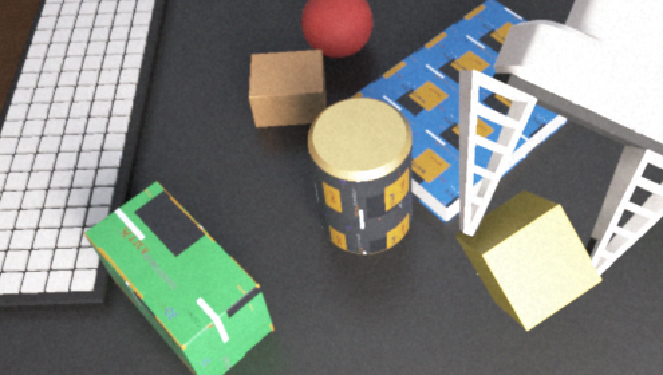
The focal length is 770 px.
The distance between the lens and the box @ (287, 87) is 66.2 cm.
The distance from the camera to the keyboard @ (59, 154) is 67.2 cm.
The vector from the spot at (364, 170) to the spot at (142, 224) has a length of 16.4 cm.
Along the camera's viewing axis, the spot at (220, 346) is 53.8 cm out.
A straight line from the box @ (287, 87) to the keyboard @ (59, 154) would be 20.3 cm long.
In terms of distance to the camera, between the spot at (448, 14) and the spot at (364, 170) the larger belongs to the spot at (448, 14).
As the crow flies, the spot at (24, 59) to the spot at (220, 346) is 37.9 cm.
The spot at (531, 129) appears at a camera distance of 63.8 cm.
